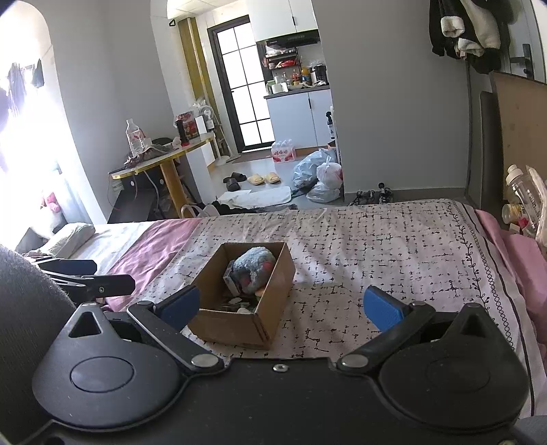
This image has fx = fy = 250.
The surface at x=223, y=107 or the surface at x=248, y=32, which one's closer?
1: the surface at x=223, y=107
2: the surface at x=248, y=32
2

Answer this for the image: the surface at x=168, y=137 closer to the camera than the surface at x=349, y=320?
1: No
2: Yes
1

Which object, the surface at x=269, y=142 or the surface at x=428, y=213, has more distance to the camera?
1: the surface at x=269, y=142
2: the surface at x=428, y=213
1

